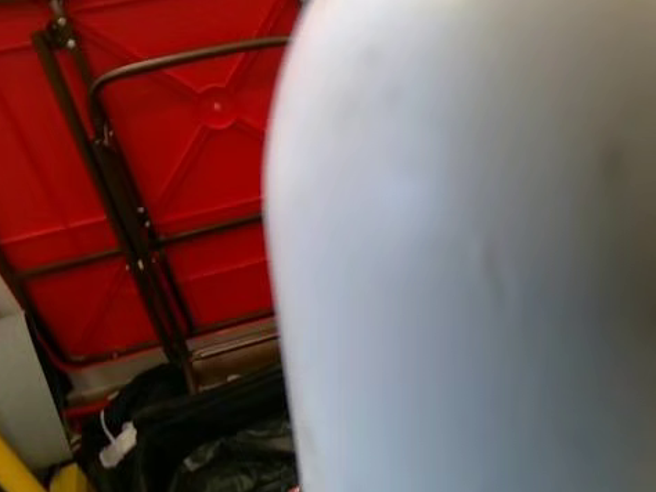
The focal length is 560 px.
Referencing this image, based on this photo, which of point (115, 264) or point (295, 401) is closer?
point (295, 401)

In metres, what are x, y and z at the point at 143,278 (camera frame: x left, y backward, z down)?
(0.305, -0.944, 0.055)

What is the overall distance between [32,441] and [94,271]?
11.14 inches

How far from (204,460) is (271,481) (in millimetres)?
103

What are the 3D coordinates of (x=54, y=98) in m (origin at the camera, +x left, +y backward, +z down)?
(0.398, -0.850, -0.215)

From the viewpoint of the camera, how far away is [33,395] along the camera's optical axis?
0.876m

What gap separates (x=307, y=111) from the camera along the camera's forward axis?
64 millimetres

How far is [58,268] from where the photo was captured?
3.137 feet

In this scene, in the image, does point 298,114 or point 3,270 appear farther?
point 3,270

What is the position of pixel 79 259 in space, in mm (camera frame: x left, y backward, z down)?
(412, -956, 23)

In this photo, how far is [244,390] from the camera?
82.5cm

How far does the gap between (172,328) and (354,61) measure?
99.0cm

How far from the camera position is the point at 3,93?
0.833m

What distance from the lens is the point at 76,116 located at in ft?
2.703

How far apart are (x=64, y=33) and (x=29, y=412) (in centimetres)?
56.3

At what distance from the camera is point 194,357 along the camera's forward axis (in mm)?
1042

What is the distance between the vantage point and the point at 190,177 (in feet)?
3.078

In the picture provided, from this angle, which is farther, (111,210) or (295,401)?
(111,210)

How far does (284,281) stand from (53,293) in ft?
3.366

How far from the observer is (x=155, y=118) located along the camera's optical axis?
88.5cm

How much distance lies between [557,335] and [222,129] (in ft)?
2.974
